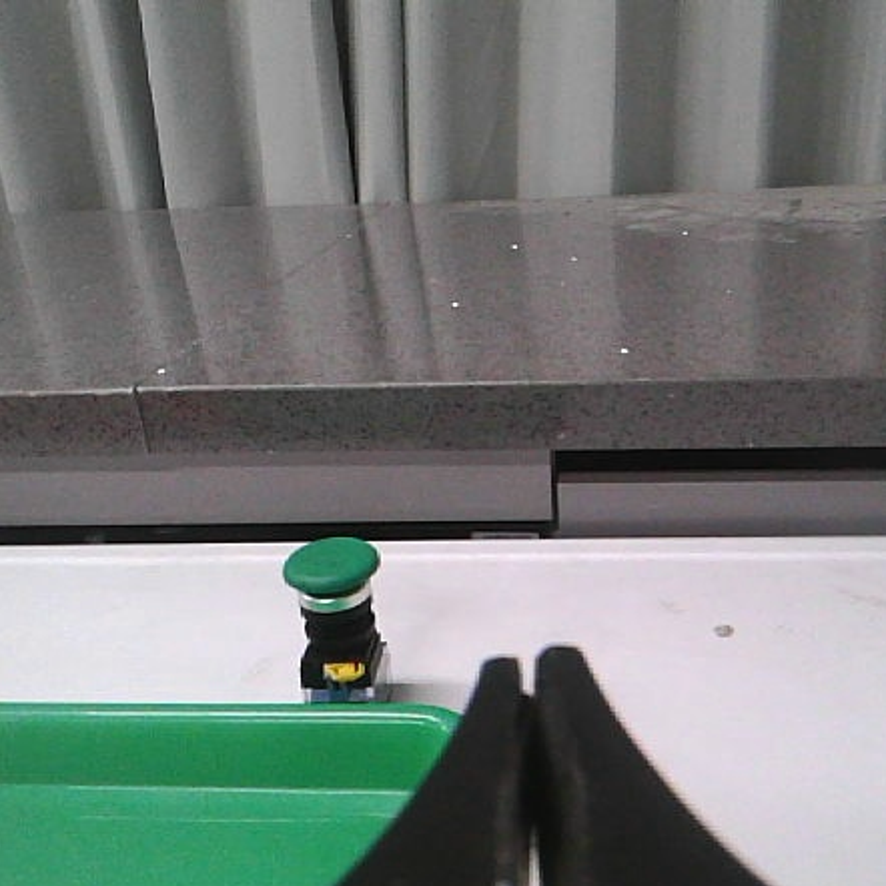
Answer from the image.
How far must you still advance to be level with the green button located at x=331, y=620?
9.7in

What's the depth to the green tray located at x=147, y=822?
14.7in

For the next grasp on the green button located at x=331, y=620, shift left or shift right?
left

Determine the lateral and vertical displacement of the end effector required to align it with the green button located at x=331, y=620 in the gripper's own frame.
3.2in left, 5.0in down

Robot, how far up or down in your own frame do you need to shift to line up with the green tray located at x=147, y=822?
7.4in down

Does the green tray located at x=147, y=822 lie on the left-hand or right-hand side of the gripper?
left

